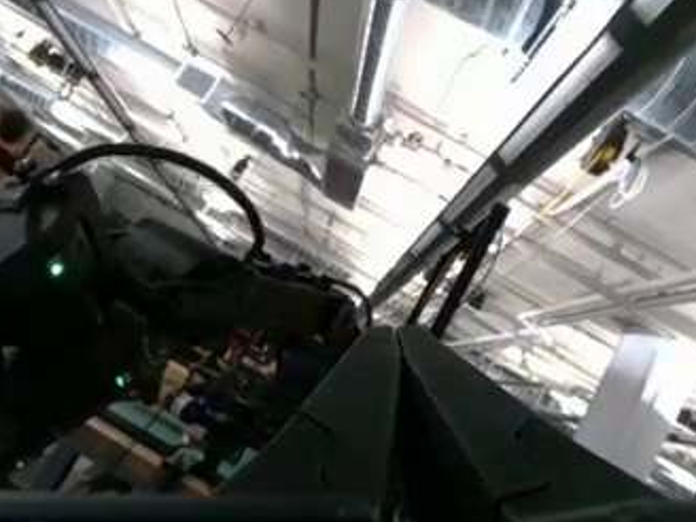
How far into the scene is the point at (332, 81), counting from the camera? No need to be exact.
Measured from the camera, the point at (332, 81) is 4.5 m away.

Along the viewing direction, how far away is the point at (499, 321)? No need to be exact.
Seen from the camera, the point at (499, 321) lies at a depth of 5.6 m.

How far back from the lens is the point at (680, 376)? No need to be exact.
Measured from the camera, the point at (680, 376) is 4.7 m away.

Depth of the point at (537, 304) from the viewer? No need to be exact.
The point at (537, 304) sits 5.5 m from the camera.

